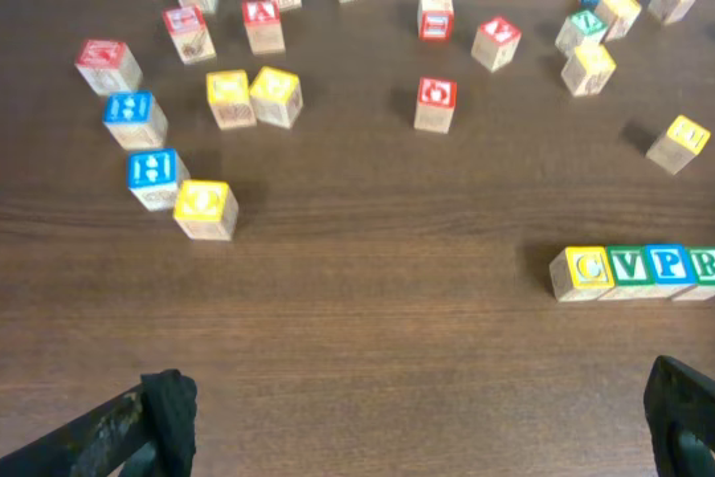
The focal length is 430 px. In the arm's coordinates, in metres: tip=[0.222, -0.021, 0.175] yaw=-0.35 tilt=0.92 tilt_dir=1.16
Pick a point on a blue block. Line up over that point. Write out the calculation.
Blue block: at (129, 106)
Spot straight below the gripper: (376, 431)
Error right in the image ~ -0.196 m
Error up in the image ~ 0.217 m
Image right, in the arm's axes = (cos(yaw), sin(yaw)) = (cos(-0.35), sin(-0.35)) = (0.939, -0.343)
Image up, in the arm's axes = (-sin(yaw), cos(yaw)) = (0.343, 0.939)
Move = error right * image right + error up * image up = -0.196 * (0.939, -0.343) + 0.217 * (0.343, 0.939) = (-0.110, 0.271) m
New position = tip + move = (0.222, -0.021) + (-0.110, 0.271) = (0.112, 0.250) m
Length of the move = sqrt((-0.110)**2 + 0.271**2) = 0.292 m
Lined up before moving (within 0.02 m)? 0.292 >= 0.02, so no
